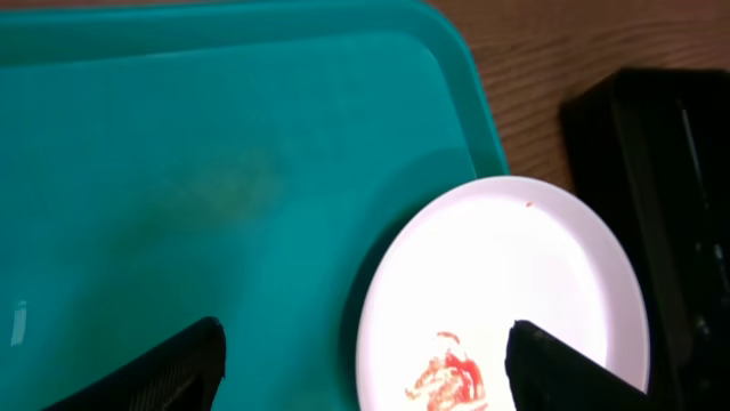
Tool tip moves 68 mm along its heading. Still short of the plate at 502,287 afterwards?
Yes

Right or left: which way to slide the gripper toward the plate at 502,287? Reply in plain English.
I'd say right.

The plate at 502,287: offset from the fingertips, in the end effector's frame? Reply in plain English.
It's 84 mm right, 72 mm down and 111 mm forward.

